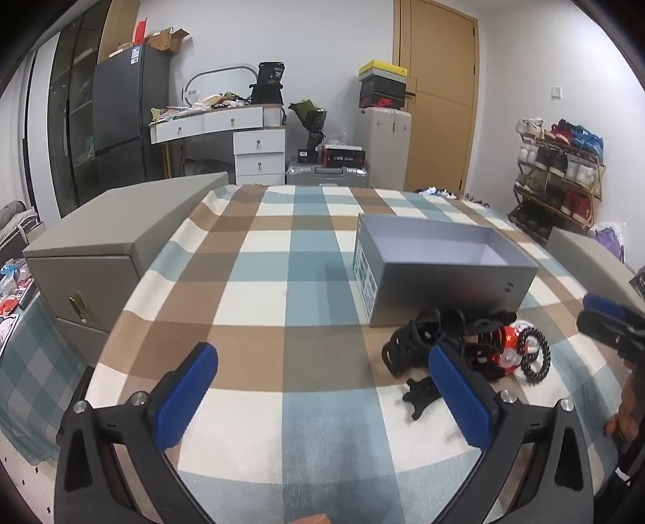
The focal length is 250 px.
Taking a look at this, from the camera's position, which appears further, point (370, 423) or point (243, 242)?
point (243, 242)

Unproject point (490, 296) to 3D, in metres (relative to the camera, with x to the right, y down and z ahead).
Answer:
(0.158, 0.019, 0.195)

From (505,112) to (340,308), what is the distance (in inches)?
94.93

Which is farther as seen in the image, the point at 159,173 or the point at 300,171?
the point at 159,173

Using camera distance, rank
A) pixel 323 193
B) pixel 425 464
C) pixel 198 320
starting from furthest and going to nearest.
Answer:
pixel 323 193, pixel 198 320, pixel 425 464

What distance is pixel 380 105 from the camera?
4.519ft

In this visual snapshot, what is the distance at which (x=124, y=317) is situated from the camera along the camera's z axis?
0.586 ft

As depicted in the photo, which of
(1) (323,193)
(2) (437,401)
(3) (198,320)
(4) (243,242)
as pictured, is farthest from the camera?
(1) (323,193)

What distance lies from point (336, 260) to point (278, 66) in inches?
62.71

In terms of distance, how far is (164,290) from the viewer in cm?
22.7

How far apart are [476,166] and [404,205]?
2186 millimetres

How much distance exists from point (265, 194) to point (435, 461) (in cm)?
51.1

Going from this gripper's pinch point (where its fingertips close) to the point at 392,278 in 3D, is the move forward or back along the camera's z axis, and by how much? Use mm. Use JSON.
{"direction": "forward", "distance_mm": 44}

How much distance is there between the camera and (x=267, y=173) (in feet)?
5.006

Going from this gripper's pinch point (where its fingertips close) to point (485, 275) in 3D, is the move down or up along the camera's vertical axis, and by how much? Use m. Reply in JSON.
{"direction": "up", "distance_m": 0.035}

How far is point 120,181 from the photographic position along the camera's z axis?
1.301 meters

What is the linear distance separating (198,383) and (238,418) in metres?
0.070

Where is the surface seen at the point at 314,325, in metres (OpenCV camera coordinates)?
(-0.007, 0.042, 0.207)

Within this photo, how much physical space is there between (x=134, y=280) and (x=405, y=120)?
1.687 metres

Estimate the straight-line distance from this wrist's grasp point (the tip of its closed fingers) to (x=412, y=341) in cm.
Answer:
5.7

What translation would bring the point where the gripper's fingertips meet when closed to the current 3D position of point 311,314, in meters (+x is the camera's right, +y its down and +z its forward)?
(-0.010, 0.000, 0.086)

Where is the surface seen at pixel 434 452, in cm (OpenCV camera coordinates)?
(6.9, 11.0, 11.4)

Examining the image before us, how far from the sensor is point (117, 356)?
0.148 metres

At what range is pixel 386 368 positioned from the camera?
17.1 centimetres

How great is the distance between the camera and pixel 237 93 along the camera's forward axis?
146.7 cm

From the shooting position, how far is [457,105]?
1.652 m

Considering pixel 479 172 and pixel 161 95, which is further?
pixel 479 172
